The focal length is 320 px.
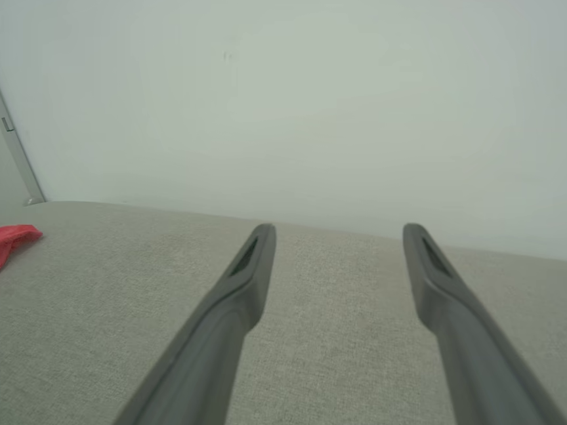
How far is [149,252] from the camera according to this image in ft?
1.52

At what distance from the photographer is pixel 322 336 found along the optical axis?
0.30m

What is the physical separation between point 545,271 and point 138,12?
2.728 ft

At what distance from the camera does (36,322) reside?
13.98 inches

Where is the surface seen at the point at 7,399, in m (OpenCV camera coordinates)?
(-0.224, 0.153, 0.281)

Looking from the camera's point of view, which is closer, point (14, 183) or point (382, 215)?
point (382, 215)

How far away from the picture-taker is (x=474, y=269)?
381 mm

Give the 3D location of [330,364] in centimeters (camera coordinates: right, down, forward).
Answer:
(4.0, 13.2, 27.4)

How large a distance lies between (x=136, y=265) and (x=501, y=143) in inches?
23.46

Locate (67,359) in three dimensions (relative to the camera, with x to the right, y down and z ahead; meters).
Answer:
(-0.192, 0.131, 0.309)

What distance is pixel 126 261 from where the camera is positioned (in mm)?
444

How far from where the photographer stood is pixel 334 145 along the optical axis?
619 millimetres

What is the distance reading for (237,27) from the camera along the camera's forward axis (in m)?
0.60

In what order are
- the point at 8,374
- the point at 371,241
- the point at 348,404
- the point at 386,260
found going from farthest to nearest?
the point at 371,241
the point at 386,260
the point at 8,374
the point at 348,404

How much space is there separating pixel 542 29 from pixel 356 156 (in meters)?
0.36

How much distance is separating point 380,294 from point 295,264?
0.376ft

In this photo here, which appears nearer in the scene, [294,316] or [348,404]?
[348,404]

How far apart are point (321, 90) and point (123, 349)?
0.49 meters

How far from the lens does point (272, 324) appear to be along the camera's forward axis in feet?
1.05

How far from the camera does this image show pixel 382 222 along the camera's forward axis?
2.129 feet

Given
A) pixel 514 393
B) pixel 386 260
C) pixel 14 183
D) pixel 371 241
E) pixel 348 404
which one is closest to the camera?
pixel 514 393

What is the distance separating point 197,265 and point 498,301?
1.191 feet
